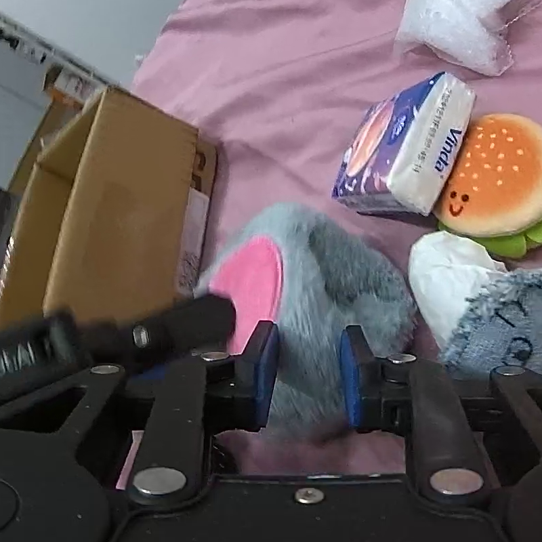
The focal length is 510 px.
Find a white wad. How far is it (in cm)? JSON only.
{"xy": [450, 281], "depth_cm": 14.4}
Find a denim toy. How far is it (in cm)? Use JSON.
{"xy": [538, 329], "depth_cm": 11.9}
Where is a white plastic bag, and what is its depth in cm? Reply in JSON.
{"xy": [457, 17], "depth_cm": 21.0}
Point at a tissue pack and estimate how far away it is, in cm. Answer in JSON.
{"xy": [402, 153], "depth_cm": 16.8}
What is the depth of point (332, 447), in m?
0.188
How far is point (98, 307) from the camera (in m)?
0.252
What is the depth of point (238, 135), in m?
0.335
